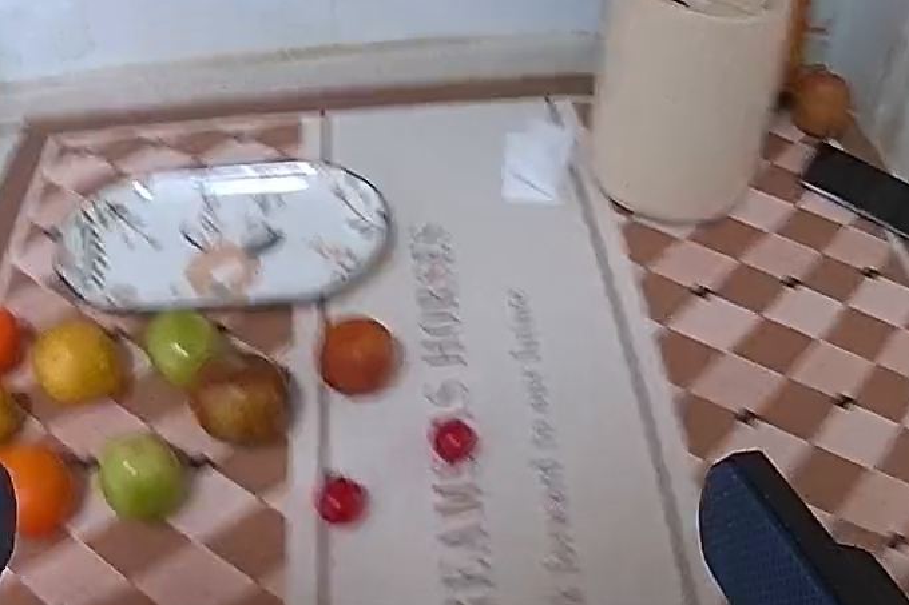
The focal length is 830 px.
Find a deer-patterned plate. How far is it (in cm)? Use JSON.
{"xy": [231, 233], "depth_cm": 69.8}
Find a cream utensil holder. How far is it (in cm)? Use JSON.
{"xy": [685, 94], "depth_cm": 59.2}
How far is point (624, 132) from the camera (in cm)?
65.3
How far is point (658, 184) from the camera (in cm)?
65.4
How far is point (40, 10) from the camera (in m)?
0.776
